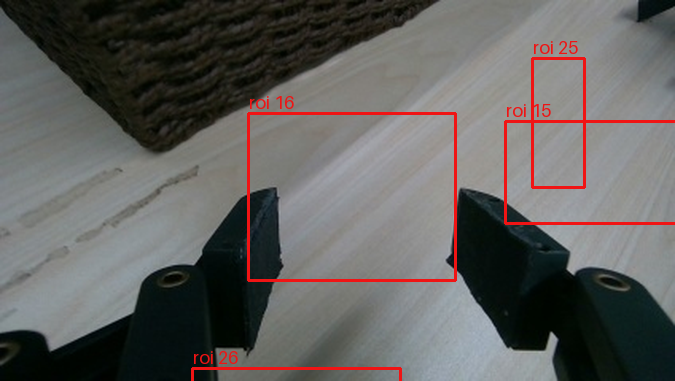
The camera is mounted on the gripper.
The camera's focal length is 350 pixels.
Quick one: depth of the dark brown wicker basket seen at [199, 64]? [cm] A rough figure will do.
Estimated at 16 centimeters.
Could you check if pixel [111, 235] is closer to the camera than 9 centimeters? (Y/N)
N
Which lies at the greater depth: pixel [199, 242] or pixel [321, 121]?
I think pixel [321, 121].
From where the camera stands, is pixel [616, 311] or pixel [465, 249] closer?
The closer one is pixel [616, 311].
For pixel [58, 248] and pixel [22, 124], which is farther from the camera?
Pixel [22, 124] is deeper.
